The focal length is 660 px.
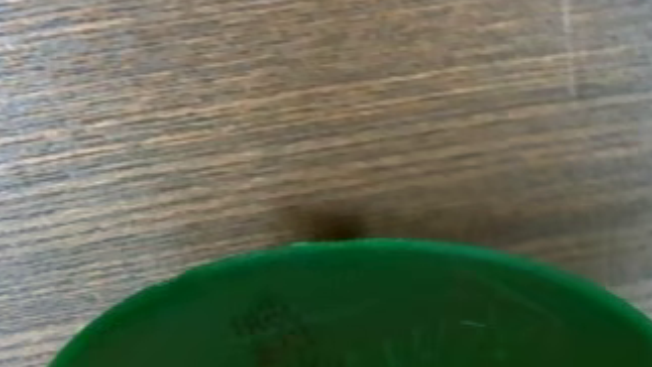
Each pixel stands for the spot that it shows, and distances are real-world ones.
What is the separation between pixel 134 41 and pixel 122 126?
0.044 ft

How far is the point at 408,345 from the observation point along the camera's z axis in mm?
78

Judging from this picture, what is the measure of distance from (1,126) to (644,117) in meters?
0.106

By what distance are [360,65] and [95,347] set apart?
0.057m

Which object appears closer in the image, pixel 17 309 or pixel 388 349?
pixel 388 349

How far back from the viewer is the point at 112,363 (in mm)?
80

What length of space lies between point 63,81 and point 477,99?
0.065 m

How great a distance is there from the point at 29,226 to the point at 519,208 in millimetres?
84

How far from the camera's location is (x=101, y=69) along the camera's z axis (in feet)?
0.346

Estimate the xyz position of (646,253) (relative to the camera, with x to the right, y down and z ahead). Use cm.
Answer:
(6.2, 1.3, 12.0)

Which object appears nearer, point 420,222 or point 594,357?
point 594,357

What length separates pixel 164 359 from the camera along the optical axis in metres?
0.080

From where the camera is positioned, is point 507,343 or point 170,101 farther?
point 170,101

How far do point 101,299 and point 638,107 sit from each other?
10.0 centimetres

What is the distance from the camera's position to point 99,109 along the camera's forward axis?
0.352 feet

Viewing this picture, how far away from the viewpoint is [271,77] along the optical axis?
0.351ft

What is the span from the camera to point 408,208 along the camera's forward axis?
115 millimetres

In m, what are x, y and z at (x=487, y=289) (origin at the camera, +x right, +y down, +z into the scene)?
(0.023, 0.015, 0.089)

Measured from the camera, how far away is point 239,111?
0.108 m

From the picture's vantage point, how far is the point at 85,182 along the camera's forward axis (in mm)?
111

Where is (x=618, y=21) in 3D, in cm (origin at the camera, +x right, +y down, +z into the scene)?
(4.8, -2.7, 10.6)
